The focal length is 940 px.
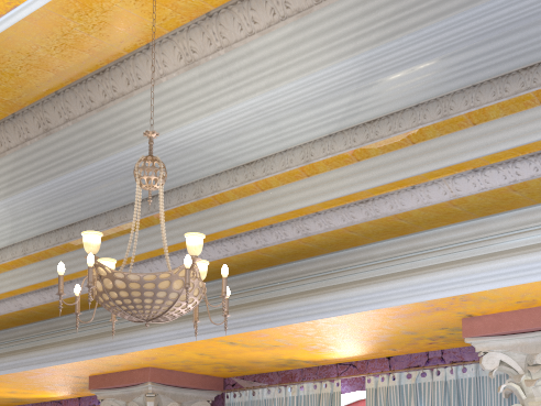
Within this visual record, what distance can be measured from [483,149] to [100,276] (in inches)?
93.7

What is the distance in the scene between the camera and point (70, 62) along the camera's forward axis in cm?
707

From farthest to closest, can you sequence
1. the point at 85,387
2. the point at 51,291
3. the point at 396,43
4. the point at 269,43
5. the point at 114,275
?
the point at 85,387
the point at 51,291
the point at 269,43
the point at 396,43
the point at 114,275

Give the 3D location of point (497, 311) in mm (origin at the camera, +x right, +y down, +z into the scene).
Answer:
(1665, 790, 6878)

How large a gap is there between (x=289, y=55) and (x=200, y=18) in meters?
0.70

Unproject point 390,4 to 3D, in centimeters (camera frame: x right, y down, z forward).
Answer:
(68, -107, 562)

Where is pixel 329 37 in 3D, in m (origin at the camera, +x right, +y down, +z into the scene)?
(0.35, -0.95, 5.93)

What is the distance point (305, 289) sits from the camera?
24.2 ft

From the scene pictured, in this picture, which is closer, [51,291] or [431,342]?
[431,342]

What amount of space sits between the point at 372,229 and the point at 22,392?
6481 mm

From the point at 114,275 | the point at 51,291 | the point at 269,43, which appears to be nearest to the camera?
the point at 114,275

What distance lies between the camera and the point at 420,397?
27.4ft

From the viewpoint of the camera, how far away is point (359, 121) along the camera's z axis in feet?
20.7

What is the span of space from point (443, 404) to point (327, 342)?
3.84 feet

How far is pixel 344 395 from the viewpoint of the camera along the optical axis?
30.1 ft

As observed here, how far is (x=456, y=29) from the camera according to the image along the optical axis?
5550 millimetres

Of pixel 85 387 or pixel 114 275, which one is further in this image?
pixel 85 387

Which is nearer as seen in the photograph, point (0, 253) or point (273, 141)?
point (273, 141)

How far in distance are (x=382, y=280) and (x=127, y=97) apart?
2.25 meters

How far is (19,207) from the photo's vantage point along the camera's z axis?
8.56 metres

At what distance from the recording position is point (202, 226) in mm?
7413

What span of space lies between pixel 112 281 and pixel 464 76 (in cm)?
237

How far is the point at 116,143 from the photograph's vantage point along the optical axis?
24.0ft
